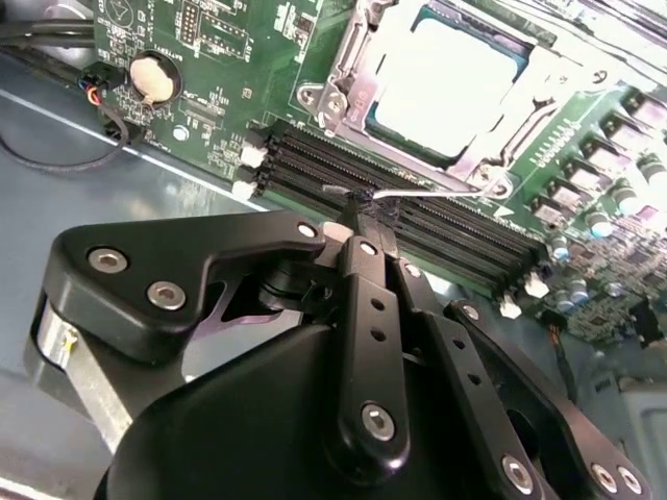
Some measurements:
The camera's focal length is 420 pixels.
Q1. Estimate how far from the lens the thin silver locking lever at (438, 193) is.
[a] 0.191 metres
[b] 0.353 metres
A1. [a]

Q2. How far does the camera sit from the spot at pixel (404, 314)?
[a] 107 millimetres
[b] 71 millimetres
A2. [a]

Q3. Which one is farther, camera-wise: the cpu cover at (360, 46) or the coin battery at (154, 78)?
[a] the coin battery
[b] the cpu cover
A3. [a]

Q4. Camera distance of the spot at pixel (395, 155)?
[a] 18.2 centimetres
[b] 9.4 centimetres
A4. [a]

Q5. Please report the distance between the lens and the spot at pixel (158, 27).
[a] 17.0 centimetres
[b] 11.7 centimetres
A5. [a]

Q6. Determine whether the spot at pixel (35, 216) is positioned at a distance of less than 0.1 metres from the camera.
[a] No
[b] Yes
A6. [a]

